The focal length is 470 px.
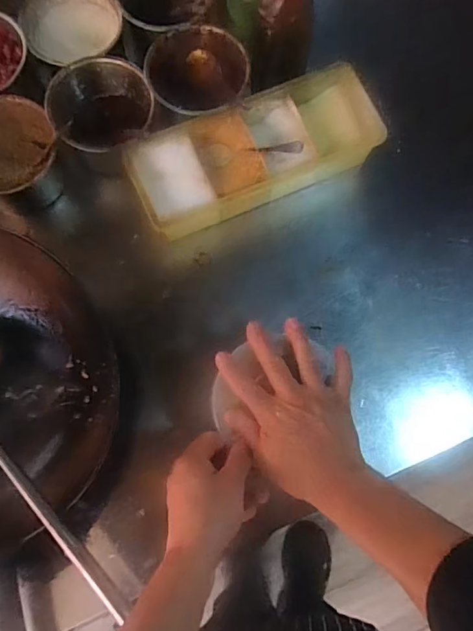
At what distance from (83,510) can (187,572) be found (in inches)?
8.22

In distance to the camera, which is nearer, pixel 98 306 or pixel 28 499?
pixel 28 499

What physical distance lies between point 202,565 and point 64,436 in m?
0.25

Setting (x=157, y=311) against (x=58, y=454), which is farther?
(x=157, y=311)

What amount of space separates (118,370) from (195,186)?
25.1cm

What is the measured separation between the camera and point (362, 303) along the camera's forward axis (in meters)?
0.61

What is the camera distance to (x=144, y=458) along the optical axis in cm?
57.9

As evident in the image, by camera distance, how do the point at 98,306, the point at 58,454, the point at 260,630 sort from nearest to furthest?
the point at 58,454
the point at 98,306
the point at 260,630

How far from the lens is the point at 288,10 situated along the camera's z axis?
0.52 m

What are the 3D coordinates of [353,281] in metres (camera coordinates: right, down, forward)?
(0.152, -0.044, 0.616)

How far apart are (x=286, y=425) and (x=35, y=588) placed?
0.38 metres

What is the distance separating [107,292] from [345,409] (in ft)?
1.09

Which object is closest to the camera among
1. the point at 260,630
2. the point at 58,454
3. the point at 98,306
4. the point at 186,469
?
the point at 186,469

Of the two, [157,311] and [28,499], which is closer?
[28,499]

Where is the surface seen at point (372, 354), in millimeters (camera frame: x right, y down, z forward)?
(174, 50, 604)

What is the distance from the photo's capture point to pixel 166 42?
2.010 ft

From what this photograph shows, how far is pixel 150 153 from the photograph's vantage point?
597 millimetres

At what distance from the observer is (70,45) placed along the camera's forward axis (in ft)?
2.06

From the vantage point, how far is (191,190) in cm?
59.2

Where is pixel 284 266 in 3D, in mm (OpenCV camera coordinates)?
(62, -64, 622)

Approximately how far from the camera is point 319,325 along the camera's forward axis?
0.60m

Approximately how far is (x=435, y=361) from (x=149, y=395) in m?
0.37

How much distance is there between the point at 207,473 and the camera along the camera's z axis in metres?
0.44
